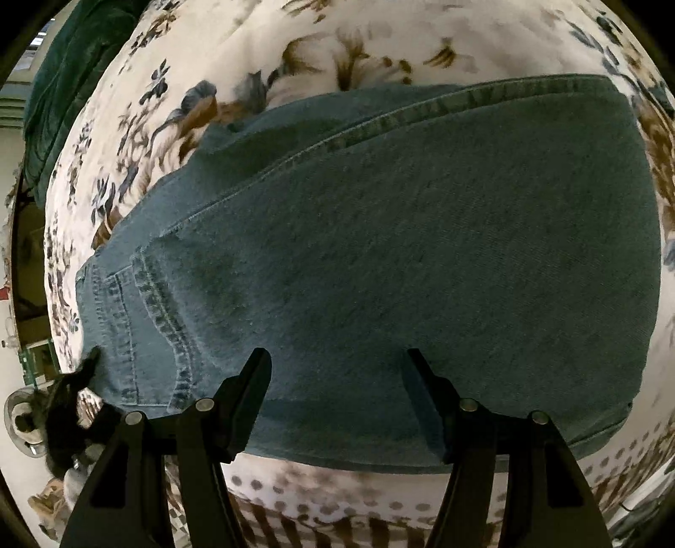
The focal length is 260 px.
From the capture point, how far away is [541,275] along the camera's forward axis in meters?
0.096

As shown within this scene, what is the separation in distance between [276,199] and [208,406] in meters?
0.103

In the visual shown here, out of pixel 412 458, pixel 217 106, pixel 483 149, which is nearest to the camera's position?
pixel 483 149

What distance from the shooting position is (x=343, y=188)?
11.8 cm

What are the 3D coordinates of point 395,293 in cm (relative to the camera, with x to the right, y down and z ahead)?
(2.8, 0.4, 11.8)

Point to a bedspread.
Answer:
(320,42)

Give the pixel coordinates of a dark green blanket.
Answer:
(80, 71)

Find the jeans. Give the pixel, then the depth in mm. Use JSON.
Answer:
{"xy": [422, 261], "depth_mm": 113}

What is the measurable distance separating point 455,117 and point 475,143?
1.6 centimetres

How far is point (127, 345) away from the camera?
0.659 ft

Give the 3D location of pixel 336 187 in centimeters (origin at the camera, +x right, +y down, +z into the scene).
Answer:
(0.1, -4.7, 11.9)

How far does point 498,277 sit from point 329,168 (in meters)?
0.096

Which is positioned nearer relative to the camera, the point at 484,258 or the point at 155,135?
the point at 484,258

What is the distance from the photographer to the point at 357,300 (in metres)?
0.123

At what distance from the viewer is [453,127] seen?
0.324 feet

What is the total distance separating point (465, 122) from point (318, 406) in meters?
0.171

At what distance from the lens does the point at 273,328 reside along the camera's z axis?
0.139m

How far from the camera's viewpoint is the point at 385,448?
126 millimetres

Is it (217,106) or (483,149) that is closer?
(483,149)

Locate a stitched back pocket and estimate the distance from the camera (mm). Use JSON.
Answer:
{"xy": [126, 329], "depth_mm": 198}

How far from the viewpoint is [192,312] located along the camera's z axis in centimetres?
15.8
